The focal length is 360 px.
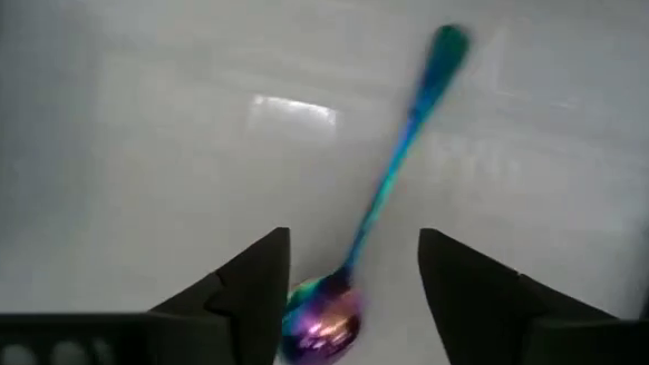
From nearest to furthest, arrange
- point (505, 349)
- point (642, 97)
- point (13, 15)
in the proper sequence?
point (505, 349) < point (642, 97) < point (13, 15)

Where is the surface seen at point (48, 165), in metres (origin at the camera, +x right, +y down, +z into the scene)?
(-0.160, -0.010, 0.207)

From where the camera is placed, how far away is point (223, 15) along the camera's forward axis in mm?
193

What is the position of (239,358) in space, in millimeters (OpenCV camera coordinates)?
(-15, 31, 62)

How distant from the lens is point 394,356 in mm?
195

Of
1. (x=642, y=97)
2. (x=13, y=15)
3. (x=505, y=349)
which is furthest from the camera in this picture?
(x=13, y=15)

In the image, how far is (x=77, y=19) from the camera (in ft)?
0.658

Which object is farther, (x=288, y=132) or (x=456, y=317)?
(x=288, y=132)

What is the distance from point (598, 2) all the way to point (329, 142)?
0.146 m

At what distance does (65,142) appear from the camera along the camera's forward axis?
0.205 metres

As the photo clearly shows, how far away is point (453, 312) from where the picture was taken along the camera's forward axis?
0.277 ft

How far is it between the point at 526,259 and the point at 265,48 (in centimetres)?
17.4

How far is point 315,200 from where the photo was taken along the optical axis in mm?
194

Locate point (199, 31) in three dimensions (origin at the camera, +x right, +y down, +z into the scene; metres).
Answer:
(-0.068, -0.082, 0.195)

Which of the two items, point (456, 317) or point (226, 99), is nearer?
point (456, 317)

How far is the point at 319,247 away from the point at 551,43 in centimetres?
15.5

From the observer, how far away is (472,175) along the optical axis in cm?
18.5

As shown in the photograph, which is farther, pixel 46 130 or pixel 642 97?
pixel 46 130

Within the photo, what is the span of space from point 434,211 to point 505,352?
12.7 centimetres

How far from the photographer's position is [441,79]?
183 millimetres

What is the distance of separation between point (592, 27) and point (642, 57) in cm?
2.7

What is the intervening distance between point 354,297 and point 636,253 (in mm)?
141

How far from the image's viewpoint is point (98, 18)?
20.0cm
